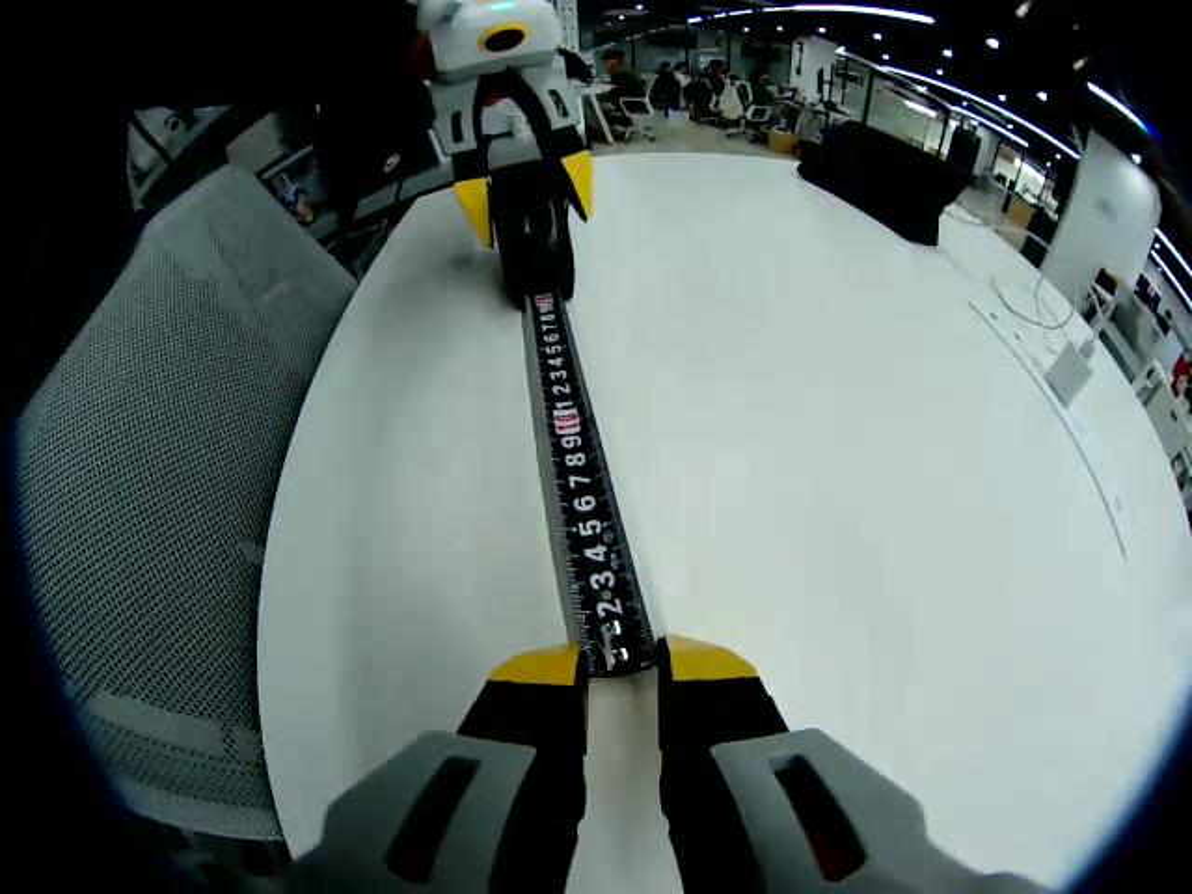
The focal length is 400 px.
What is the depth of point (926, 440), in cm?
16.3
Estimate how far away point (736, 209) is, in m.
0.326
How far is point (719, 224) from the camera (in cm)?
30.1
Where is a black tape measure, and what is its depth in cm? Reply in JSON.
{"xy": [593, 557], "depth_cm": 13.5}
